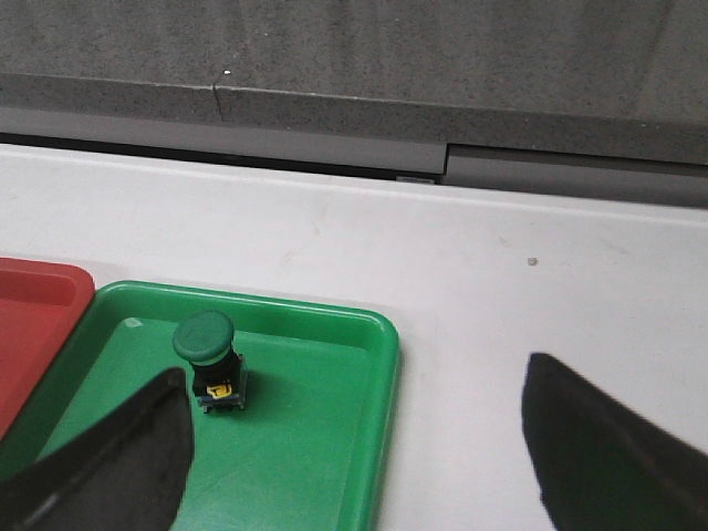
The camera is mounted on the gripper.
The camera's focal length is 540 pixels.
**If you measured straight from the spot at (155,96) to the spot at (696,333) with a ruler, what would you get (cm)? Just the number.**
52.0

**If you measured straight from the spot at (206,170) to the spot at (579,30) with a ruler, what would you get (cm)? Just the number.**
42.0

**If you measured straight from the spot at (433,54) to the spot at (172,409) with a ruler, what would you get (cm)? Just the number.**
51.5

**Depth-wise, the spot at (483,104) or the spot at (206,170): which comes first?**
spot at (483,104)

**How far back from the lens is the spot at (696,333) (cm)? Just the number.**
43.0

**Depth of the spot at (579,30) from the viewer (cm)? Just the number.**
57.4

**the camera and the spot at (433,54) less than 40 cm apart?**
No.

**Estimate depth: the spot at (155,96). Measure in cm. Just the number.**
53.7

